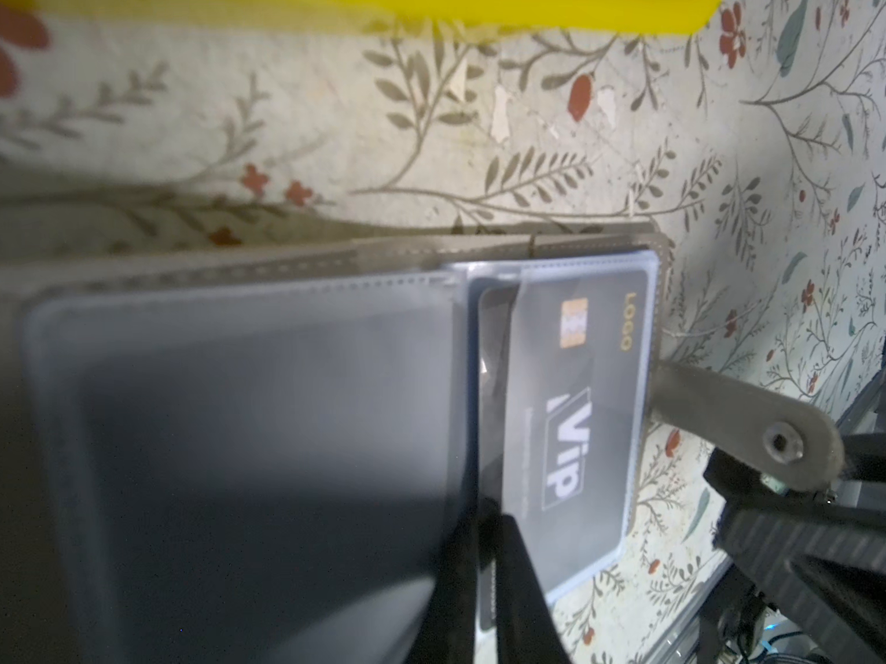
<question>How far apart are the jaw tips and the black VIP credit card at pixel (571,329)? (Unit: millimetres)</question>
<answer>approximately 53 millimeters</answer>
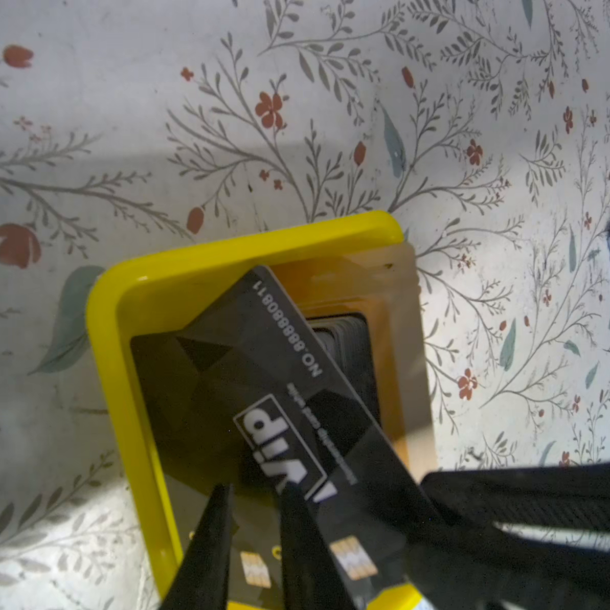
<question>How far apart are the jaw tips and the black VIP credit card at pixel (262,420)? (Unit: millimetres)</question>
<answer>approximately 23 millimeters</answer>
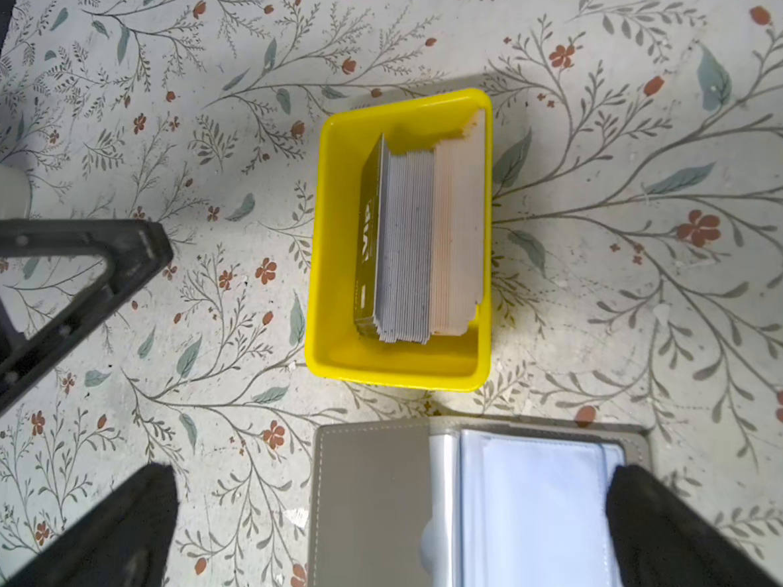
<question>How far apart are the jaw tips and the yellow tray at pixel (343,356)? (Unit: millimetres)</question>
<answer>approximately 135 millimeters</answer>
